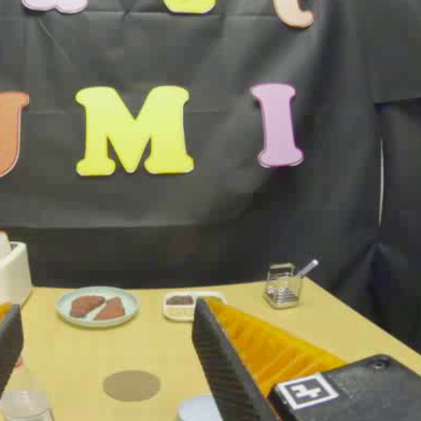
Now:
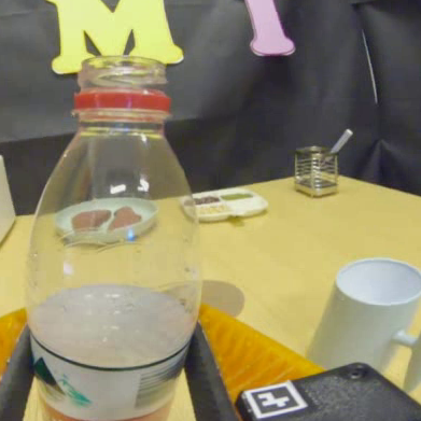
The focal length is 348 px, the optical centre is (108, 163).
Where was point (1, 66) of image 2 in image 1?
[34, 161]
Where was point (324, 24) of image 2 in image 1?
[340, 128]
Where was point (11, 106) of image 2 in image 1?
[40, 196]
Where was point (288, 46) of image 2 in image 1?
[296, 157]
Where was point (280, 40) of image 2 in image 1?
[289, 150]
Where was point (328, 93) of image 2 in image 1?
[331, 202]
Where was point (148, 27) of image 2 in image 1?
[165, 135]
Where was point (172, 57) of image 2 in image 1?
[183, 166]
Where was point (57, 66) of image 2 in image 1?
[81, 168]
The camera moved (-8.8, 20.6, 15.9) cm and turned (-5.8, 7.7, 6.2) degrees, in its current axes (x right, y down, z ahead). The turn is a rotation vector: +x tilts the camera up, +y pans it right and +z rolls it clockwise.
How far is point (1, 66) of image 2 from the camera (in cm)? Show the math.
Match in image 1: (34, 161)
Lens distortion: too large to triangulate
Estimated depth ≈ 81.1 cm
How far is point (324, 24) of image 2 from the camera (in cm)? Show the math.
Match in image 1: (340, 128)
Lens distortion: too large to triangulate
Estimated depth ≈ 88.1 cm
